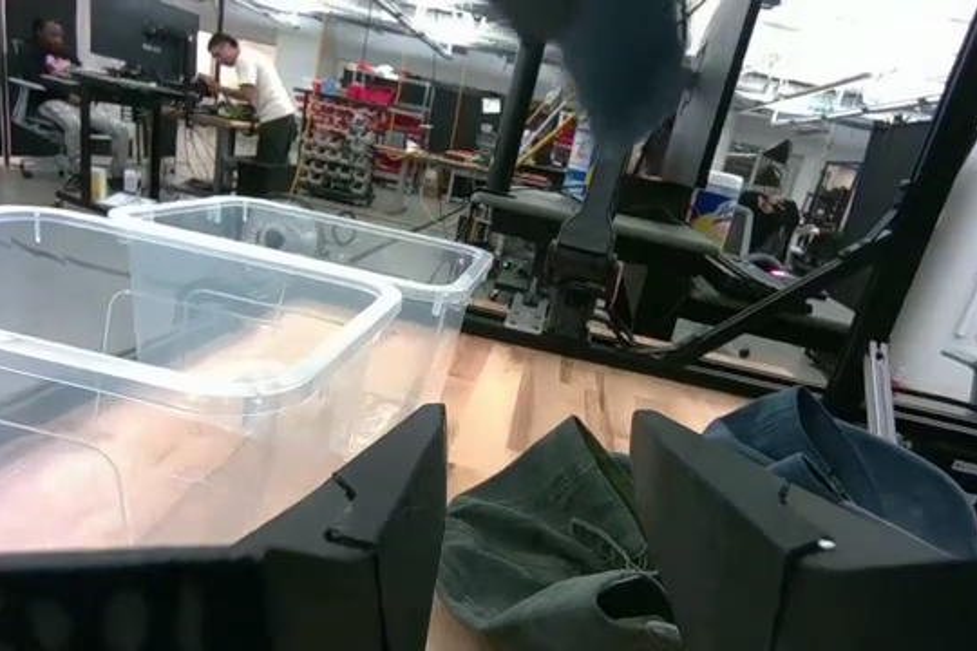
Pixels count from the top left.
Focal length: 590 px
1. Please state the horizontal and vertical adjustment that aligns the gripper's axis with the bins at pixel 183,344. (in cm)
Left 25.0 centimetres, then down 10.7 centimetres
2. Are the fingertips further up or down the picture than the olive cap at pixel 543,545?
Up
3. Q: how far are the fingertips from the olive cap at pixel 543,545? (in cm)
Around 28.5 centimetres
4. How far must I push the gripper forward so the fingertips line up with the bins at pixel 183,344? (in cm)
Around 32.1 centimetres
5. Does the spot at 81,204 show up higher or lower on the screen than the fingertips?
Higher
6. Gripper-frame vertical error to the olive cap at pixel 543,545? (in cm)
Down 19.8 centimetres
